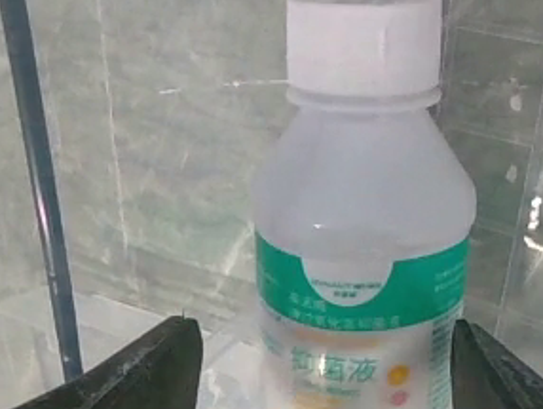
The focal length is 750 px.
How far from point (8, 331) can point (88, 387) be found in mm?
213

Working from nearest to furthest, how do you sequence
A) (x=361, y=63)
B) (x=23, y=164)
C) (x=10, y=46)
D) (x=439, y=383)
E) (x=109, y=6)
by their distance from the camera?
1. (x=361, y=63)
2. (x=439, y=383)
3. (x=109, y=6)
4. (x=10, y=46)
5. (x=23, y=164)

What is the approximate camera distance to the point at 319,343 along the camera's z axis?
13.7cm

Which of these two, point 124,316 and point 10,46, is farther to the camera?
point 124,316

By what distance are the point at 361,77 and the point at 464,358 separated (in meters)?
0.052

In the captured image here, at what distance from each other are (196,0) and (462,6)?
0.068m

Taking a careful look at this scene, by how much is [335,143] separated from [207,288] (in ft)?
0.354

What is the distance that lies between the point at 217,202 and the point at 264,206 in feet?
0.239

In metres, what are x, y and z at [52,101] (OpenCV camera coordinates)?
(-0.065, -0.030, 0.232)

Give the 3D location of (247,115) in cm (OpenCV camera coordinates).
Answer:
(-0.6, -2.2, 19.3)

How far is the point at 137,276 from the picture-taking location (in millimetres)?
243

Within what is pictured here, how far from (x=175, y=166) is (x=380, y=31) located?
0.105 metres

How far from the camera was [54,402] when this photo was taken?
100mm

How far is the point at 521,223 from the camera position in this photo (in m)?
0.162

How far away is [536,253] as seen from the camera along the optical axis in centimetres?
16.3

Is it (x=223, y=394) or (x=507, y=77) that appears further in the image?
(x=223, y=394)

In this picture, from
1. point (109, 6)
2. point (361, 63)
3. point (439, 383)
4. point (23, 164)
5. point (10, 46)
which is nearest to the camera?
point (361, 63)

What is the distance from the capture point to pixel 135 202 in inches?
9.04

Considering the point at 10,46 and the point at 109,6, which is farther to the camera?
the point at 10,46

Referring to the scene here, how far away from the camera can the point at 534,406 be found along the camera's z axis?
0.092m

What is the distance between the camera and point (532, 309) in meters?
0.169

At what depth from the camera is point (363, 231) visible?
12.9 centimetres

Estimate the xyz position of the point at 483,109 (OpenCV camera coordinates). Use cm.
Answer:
(4.5, -2.0, 15.6)
